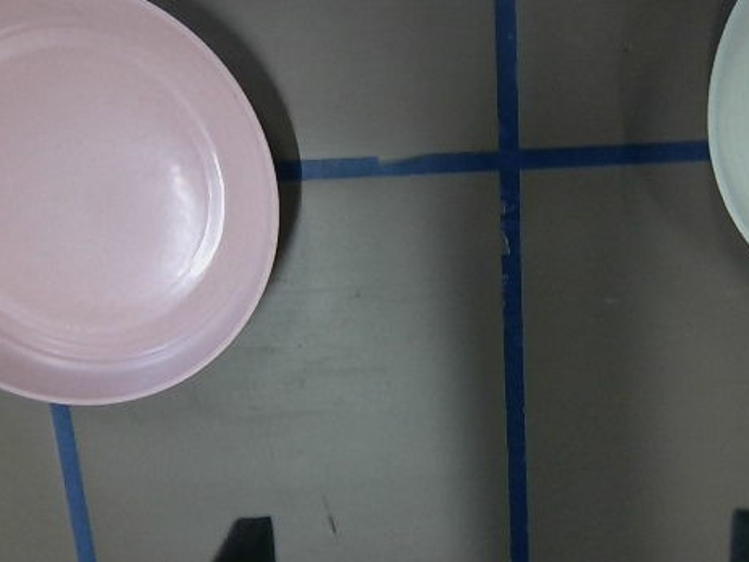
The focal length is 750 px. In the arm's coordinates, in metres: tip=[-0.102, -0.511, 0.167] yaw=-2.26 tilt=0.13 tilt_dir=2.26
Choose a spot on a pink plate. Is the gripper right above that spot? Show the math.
Pink plate: pixel (100, 192)
Where the gripper would land: (477, 289)
Gap right in the picture: about -0.166 m
Gap up in the picture: about 0.047 m
Picture right, in the arm's axes = (cos(yaw), sin(yaw)) = (cos(-2.26), sin(-2.26)) = (-0.636, -0.772)
Picture up, in the arm's axes = (-sin(yaw), cos(yaw)) = (0.772, -0.636)
Move = gap right * picture right + gap up * picture up = -0.166 * (-0.636, -0.772) + 0.047 * (0.772, -0.636) = (0.142, 0.098) m
Target = tip + move = (-0.102, -0.511) + (0.142, 0.098) = (0.040, -0.413) m
Distance to move = sqrt(0.142^2 + 0.098^2) = 0.173 m
Lined up (within 0.02 m)? 0.173 >= 0.02, so no
